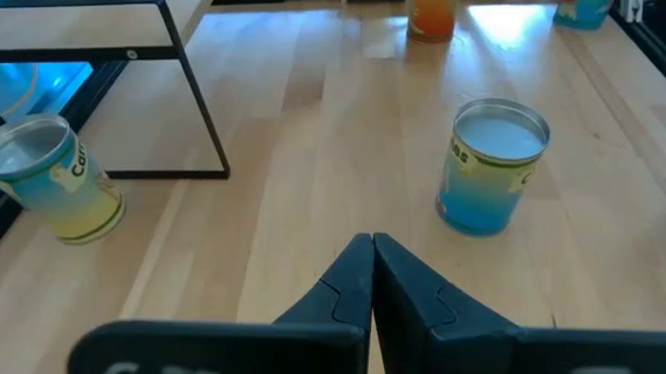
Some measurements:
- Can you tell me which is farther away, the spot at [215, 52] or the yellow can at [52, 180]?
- Farther: the spot at [215, 52]
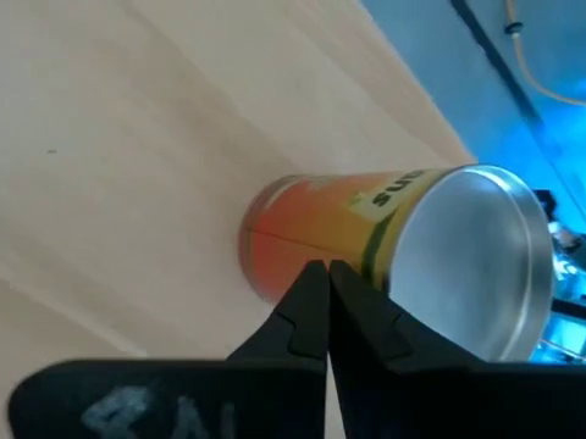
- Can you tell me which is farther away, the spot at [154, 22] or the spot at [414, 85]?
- Farther: the spot at [414, 85]
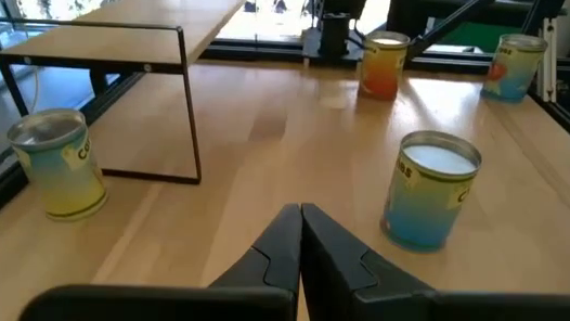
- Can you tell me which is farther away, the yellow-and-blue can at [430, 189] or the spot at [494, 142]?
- Farther: the spot at [494, 142]
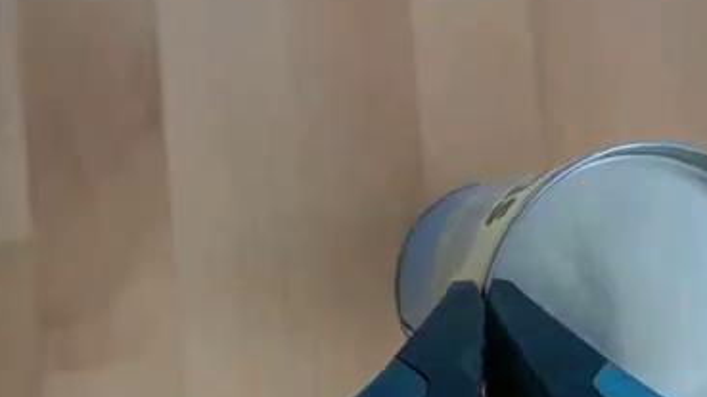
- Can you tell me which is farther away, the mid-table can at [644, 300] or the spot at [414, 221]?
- Farther: the spot at [414, 221]
